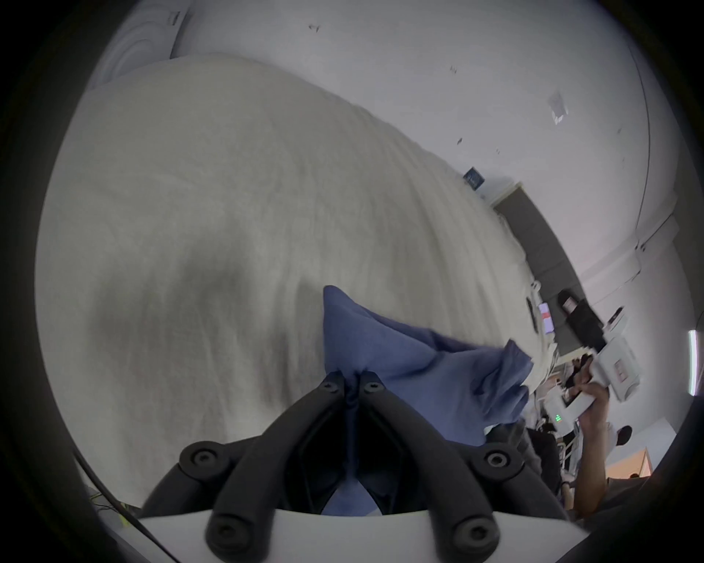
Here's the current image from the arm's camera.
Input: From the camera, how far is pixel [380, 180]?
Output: 335 mm
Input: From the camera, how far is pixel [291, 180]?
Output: 211 mm
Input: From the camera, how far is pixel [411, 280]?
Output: 252 mm
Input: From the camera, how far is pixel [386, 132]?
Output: 608 mm
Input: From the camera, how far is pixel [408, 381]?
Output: 162 mm
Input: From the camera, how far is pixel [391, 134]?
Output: 638 mm
